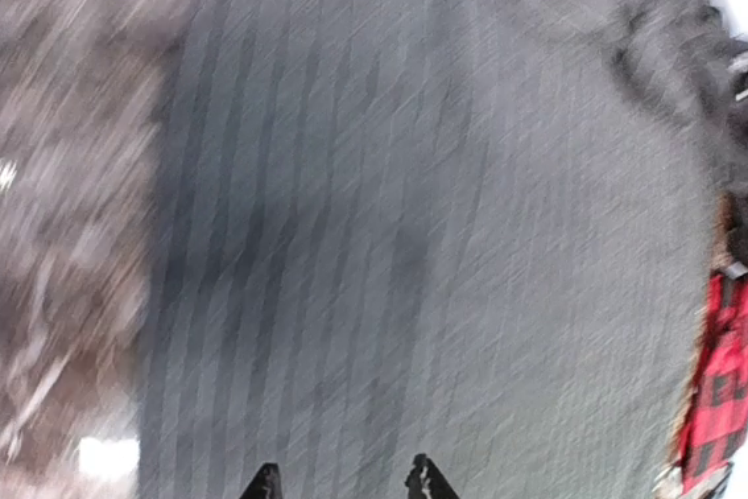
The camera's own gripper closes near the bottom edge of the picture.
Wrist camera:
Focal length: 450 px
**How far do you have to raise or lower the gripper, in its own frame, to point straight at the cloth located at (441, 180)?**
Up 37 mm.

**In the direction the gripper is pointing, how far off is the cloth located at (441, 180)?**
110 mm.

